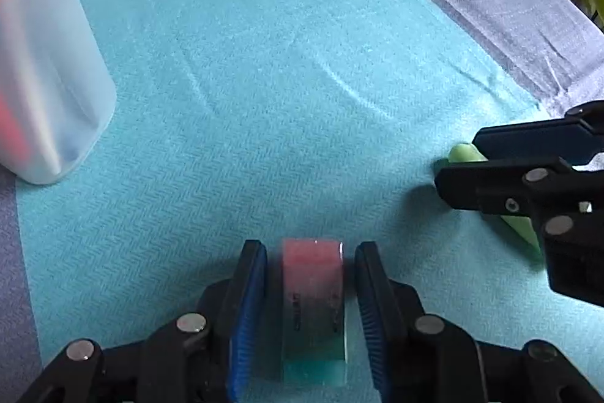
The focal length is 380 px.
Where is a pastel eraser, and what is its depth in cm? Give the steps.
Pixel: (315, 345)
Endpoints: (283, 312), (344, 312)
Apparent size = 344 - 283 = 61 px
Actual size ≈ 1.8 cm
Depth = focal length · actual size / apparent size = 380 · 1.8 / 61 = 11.2 cm
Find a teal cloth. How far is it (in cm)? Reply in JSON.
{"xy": [291, 88], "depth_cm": 16.6}
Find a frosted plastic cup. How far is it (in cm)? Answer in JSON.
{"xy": [9, 57], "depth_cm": 8.4}
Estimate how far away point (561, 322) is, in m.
0.117
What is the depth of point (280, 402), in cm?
10.0
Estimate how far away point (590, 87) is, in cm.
18.5
